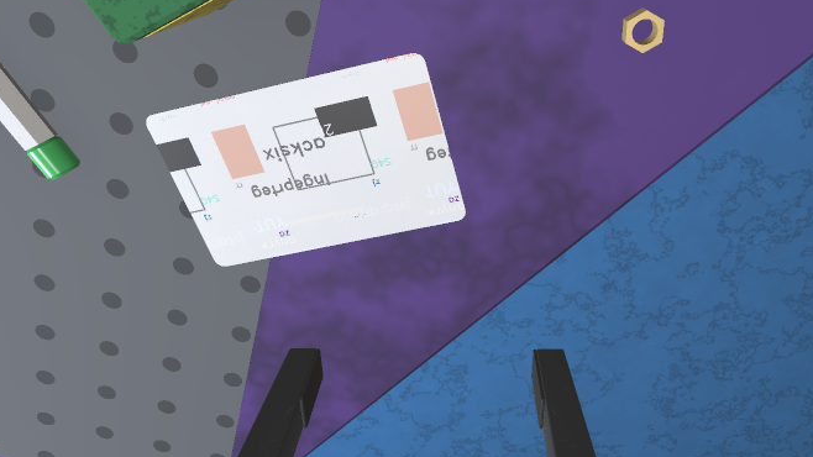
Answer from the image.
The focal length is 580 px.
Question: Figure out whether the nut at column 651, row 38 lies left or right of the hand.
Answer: Right.

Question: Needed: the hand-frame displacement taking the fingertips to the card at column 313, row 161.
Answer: Left: 0.035 m; up: 0.050 m; forward: 0.032 m.

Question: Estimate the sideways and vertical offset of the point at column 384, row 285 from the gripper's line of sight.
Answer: Left: 0.016 m; up: 0.004 m.

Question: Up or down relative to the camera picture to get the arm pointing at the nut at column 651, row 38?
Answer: Up.

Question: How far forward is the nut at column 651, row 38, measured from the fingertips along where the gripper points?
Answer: About 0.026 m.

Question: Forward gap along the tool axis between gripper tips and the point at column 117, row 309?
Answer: About 0.038 m.

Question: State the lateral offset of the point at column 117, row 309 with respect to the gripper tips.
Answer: Left: 0.111 m.

